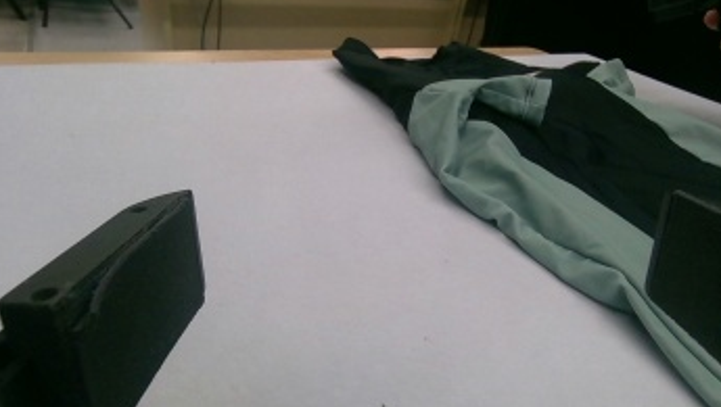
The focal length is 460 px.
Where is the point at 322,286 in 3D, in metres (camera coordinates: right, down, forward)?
(-0.016, 0.036, 0.198)

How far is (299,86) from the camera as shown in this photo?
40.2 cm

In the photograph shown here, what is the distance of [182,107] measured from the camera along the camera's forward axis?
33.0cm

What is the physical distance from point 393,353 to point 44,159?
8.42 inches

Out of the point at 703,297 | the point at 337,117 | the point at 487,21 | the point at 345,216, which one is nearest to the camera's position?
the point at 703,297

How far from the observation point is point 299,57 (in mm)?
543

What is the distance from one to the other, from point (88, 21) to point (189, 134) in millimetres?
3139

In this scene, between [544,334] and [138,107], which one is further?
[138,107]

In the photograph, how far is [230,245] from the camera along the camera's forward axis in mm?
213

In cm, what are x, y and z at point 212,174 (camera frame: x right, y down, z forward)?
(-8.4, -1.7, 26.1)

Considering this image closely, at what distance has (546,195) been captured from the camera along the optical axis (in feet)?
0.814

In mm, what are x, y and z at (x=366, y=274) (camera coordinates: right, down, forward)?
(3, 32, 209)

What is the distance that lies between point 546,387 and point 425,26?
1.934 m

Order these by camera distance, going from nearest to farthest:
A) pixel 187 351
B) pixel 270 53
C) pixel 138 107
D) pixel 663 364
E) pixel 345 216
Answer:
pixel 187 351 < pixel 663 364 < pixel 345 216 < pixel 138 107 < pixel 270 53

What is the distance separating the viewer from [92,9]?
3.046 metres

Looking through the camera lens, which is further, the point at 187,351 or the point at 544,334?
the point at 544,334

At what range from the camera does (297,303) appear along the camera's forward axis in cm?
18.8

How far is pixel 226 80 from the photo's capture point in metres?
0.389

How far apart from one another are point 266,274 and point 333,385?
6.1cm

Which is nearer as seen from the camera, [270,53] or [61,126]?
[61,126]

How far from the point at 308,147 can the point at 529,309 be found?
175mm

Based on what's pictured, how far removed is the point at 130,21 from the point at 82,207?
126.23 inches

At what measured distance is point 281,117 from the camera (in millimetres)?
339
